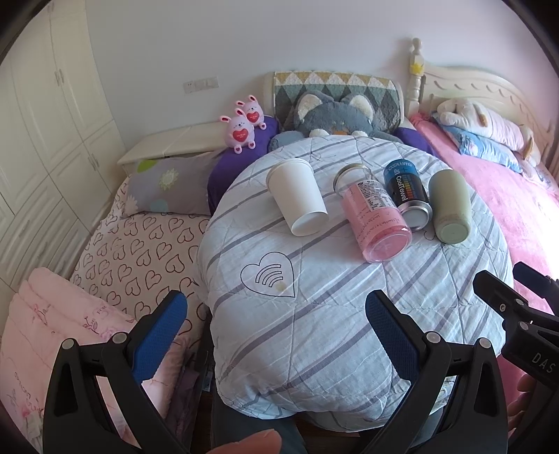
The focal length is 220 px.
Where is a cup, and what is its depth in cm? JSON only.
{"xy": [292, 185], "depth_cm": 28.0}
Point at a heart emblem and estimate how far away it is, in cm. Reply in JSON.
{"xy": [270, 276], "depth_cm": 25.6}
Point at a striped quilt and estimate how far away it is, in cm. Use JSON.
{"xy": [296, 342], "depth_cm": 20.1}
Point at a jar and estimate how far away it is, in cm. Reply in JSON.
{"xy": [381, 231], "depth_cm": 21.7}
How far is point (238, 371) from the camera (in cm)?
22.0
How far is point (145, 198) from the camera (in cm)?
100.4
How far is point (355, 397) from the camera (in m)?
0.154
